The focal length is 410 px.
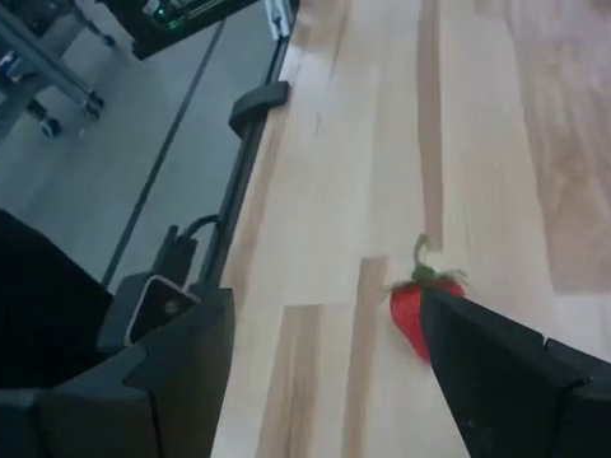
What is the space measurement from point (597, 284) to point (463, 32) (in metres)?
0.199

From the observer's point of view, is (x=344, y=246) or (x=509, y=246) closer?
(x=509, y=246)

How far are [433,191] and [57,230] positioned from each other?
2.605m

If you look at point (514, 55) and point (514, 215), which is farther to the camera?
point (514, 55)

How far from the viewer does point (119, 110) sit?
114.68 inches

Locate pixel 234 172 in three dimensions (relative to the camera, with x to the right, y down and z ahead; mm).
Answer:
(-57, -46, 333)

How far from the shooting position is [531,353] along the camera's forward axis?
0.069m

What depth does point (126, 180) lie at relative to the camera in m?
2.269

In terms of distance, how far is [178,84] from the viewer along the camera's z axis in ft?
8.645

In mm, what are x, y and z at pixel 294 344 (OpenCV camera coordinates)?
(-6, 61, 219)

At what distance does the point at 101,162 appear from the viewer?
8.412ft

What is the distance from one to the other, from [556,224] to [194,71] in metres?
2.765

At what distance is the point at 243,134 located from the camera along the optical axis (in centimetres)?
36.2

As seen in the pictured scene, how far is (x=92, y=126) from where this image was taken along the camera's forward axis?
117.36 inches

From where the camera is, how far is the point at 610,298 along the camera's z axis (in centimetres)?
16.4

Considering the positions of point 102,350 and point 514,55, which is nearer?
point 102,350

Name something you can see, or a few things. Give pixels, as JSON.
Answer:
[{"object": "strawberry", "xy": [413, 312]}]

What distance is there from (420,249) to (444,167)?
0.054 m
